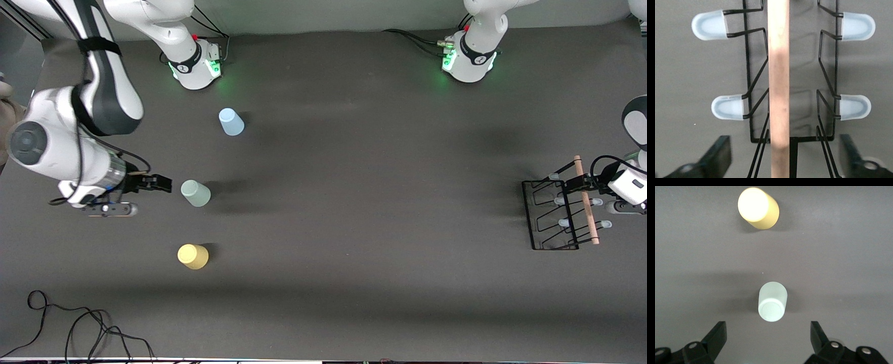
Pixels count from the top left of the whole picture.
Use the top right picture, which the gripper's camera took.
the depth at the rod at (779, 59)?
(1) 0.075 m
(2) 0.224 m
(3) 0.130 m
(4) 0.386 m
(3) 0.130 m
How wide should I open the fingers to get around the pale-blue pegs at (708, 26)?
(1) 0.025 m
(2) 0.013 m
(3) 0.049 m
(1) 0.025 m
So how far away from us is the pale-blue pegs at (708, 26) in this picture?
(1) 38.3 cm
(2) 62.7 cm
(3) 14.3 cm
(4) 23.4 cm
(3) 14.3 cm
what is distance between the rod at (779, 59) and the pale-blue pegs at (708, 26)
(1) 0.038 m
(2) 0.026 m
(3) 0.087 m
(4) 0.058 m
(4) 0.058 m
